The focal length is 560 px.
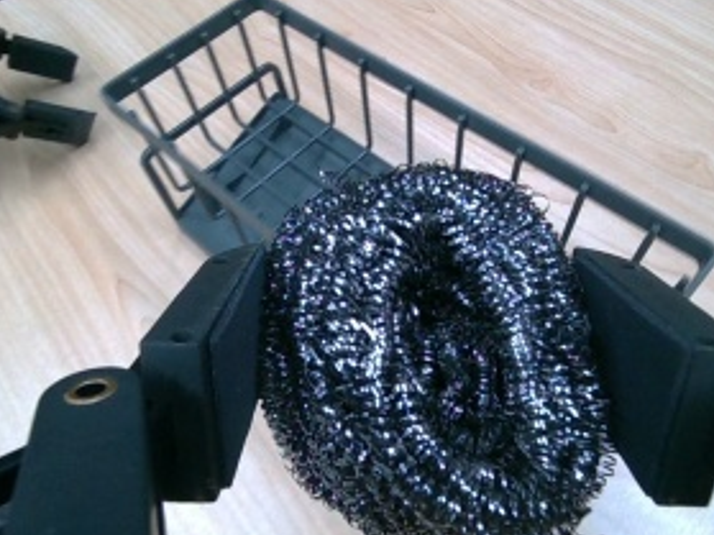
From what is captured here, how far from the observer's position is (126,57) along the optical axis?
1.345ft

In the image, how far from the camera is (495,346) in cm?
8.7

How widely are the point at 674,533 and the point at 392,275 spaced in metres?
0.211

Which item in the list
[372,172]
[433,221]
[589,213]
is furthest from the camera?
[589,213]

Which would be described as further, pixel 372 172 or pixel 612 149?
pixel 612 149

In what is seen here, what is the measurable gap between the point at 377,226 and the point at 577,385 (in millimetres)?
39

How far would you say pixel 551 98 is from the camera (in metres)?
0.350

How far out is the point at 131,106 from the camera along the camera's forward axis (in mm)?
385

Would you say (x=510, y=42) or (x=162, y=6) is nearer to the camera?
(x=510, y=42)

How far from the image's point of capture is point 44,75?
0.392 m

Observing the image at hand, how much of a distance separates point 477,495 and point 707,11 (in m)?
0.432

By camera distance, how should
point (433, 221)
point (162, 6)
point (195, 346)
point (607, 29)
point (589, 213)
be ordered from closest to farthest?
point (195, 346), point (433, 221), point (589, 213), point (607, 29), point (162, 6)

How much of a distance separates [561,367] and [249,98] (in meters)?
0.336

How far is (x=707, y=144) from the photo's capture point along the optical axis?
32.0 centimetres

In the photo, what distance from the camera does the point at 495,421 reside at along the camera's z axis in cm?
8.4

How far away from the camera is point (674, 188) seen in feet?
1.008

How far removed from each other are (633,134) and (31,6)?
0.466m

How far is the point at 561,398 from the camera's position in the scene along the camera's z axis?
0.268 ft

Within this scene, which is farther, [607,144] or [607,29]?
[607,29]

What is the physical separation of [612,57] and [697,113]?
6.7 centimetres

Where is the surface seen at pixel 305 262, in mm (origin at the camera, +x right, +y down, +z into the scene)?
(-8, -1, 92)

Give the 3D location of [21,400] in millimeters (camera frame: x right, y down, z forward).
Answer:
(-168, 67, 282)

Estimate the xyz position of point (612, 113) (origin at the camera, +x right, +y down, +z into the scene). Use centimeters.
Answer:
(15.9, -9.5, 33.9)
